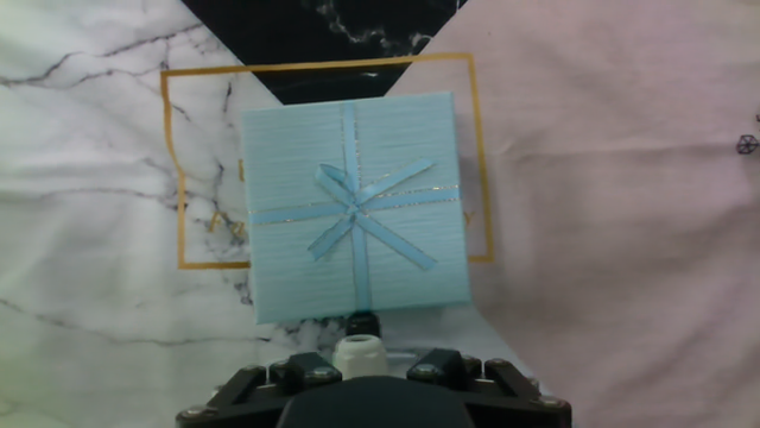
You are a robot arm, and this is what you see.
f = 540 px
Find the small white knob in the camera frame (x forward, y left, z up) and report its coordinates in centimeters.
[27.4, 1.2, -7.7]
